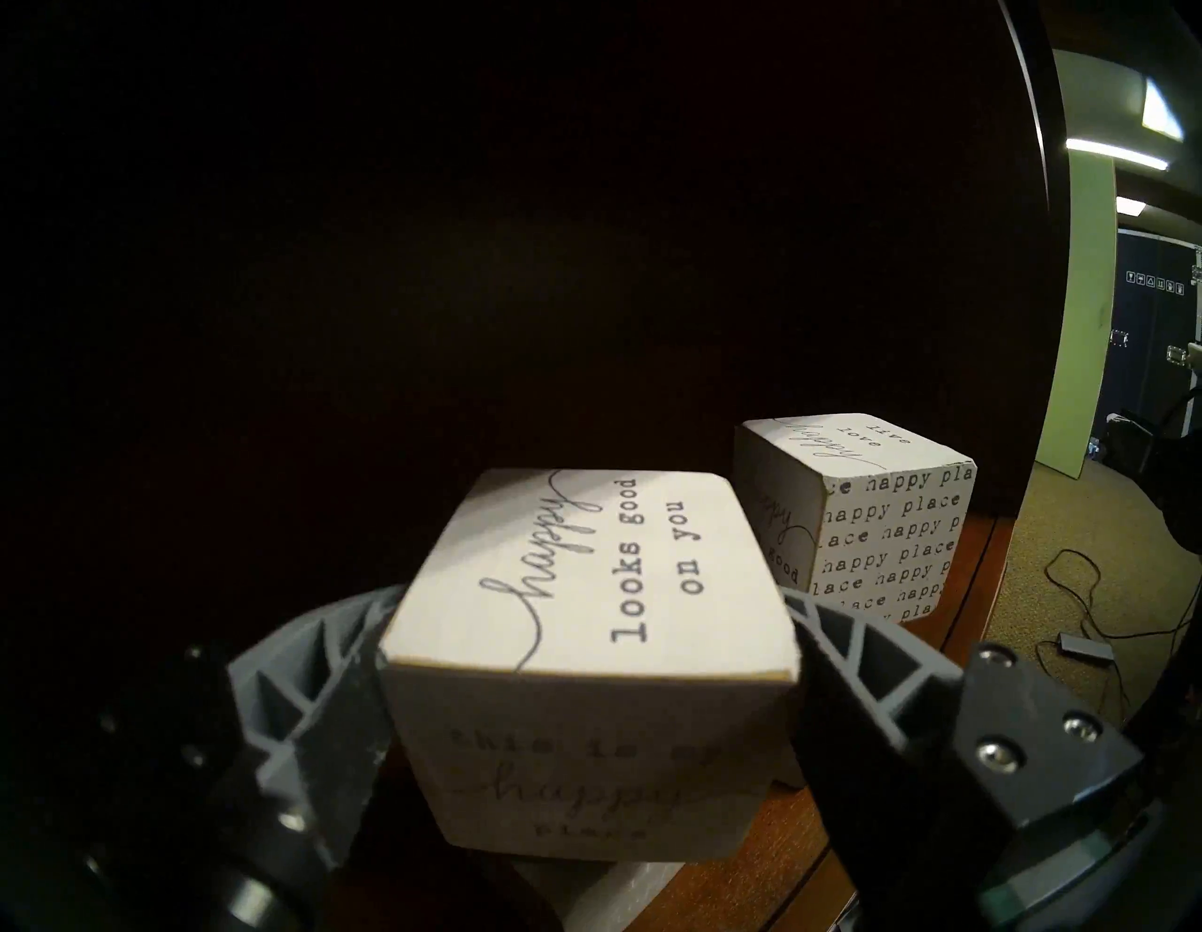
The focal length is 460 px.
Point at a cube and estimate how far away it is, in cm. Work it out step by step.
Position in the image: (590, 648)
Edge pixels: (380, 661), (798, 668)
Apparent size = sqrt((798 - 380)^2 + (668 - 661)^2) = 418 px
Physical size ≈ 7.5 cm
Depth = focal length * physical size / apparent size = 460 * 7.5 / 418 = 8.3 cm
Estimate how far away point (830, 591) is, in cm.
17.5
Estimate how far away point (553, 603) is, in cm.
9.1
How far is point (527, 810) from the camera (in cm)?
9.5
